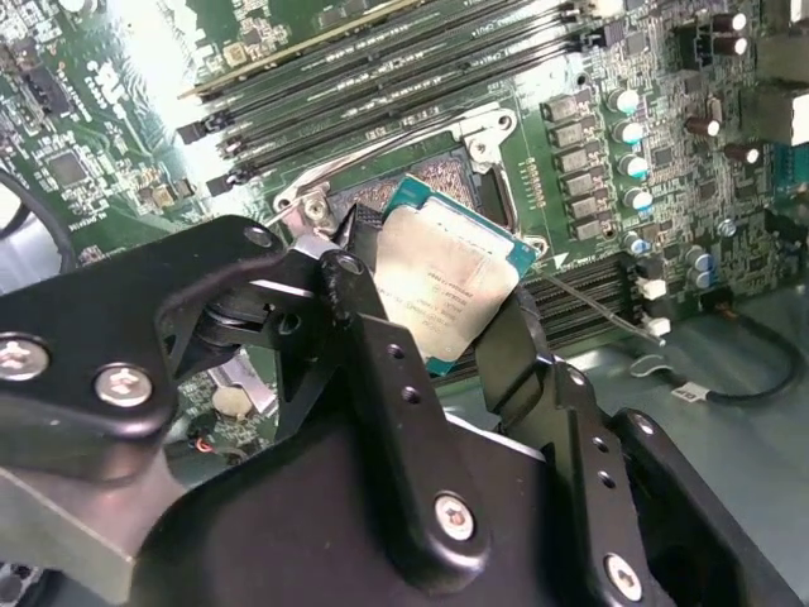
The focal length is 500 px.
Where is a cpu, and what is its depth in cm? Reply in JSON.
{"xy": [448, 285], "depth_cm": 14.8}
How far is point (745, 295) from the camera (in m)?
0.237
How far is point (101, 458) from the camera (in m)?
0.058
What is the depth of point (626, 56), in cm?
18.7
